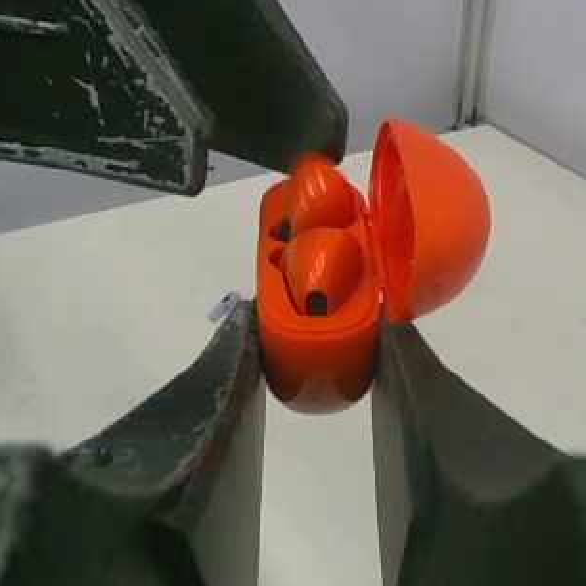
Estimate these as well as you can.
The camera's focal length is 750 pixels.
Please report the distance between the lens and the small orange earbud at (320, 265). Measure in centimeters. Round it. Approximately 12 centimeters.
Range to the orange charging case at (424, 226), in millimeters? Approximately 114 millimeters.
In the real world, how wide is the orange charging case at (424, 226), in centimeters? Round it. Approximately 5 centimeters.
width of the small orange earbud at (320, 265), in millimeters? Approximately 13 millimeters.
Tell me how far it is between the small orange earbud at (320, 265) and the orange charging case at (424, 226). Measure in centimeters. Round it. Approximately 2 centimeters.
